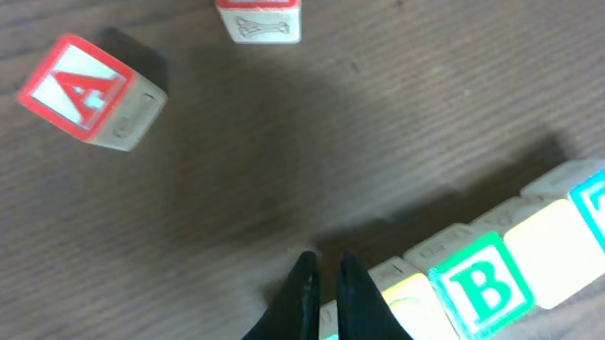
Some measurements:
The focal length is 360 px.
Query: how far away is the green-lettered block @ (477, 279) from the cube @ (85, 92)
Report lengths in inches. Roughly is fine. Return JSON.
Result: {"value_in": 6}
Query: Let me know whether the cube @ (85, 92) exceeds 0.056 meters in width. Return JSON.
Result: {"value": false}
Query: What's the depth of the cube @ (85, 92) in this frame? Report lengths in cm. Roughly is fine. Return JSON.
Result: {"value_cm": 12}
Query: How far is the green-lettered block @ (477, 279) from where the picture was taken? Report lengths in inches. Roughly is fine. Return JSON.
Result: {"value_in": 5}
